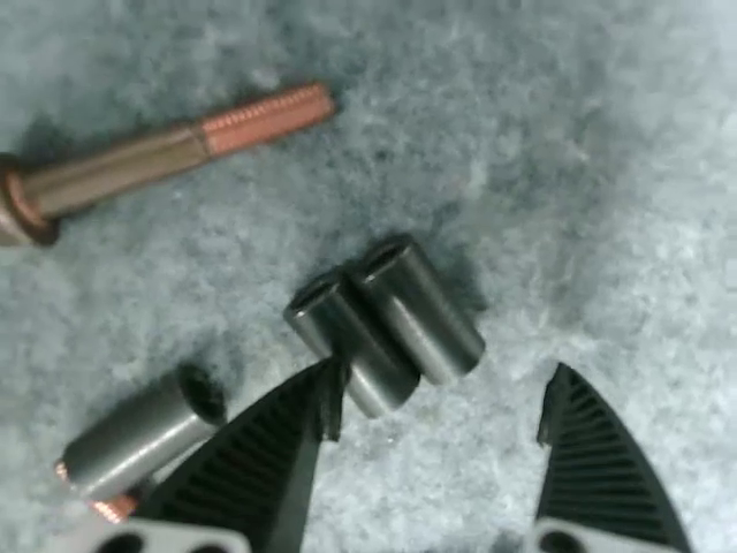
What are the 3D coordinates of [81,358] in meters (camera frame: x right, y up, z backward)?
(-0.071, -0.019, -0.123)

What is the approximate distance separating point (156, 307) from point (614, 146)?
0.12m

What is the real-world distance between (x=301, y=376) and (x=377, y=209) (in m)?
0.04

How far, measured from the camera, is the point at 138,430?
11.9 cm

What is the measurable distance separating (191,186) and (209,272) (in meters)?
0.02

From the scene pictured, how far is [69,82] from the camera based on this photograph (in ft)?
0.35

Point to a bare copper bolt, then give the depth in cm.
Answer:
(162,156), 10.7 cm

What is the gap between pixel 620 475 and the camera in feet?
0.29

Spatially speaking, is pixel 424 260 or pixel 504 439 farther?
pixel 504 439

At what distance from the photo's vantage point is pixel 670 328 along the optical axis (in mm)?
141

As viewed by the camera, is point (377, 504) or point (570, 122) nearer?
point (570, 122)

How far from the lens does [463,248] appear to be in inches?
5.03

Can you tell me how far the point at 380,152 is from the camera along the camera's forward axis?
119 millimetres

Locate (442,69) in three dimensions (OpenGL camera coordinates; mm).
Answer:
(14, 46, -115)

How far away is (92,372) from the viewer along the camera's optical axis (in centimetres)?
12.5

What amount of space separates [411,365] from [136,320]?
66 mm

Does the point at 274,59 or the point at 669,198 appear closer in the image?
the point at 274,59

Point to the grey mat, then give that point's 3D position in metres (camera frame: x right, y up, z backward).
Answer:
(599, 173), at (0.053, 0.025, -0.127)

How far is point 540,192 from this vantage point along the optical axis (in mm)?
126
